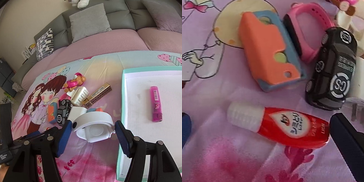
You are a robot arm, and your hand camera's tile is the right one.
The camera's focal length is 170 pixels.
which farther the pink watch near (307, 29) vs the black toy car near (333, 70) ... the pink watch
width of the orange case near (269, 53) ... 1.6 inches
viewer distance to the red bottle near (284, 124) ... 4.2 inches
